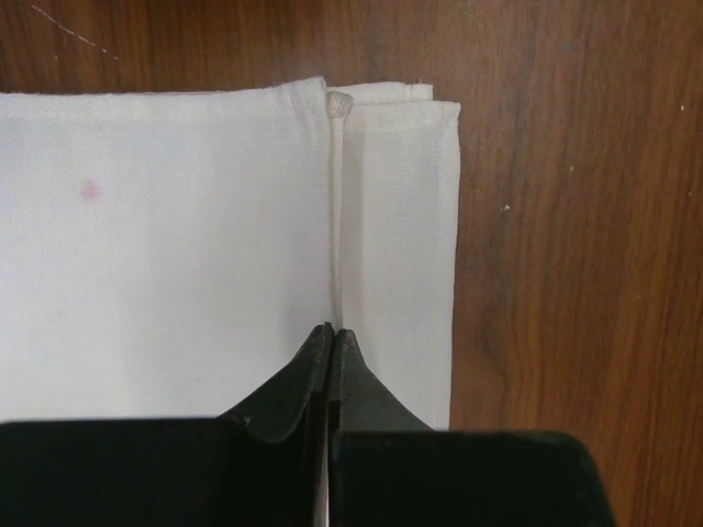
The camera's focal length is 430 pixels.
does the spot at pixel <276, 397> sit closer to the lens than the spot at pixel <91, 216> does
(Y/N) Y
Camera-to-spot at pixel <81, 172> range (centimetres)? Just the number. 17.7
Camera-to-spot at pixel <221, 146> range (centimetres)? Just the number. 17.4
